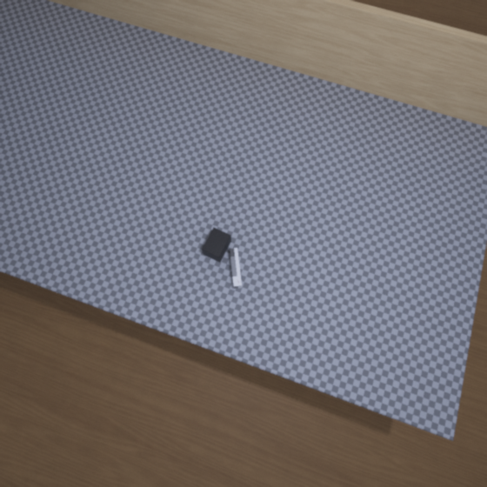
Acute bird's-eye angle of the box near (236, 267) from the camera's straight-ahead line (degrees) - 7 degrees
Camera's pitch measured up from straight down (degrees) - 18 degrees
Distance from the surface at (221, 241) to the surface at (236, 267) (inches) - 3in
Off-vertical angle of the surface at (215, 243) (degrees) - 90 degrees
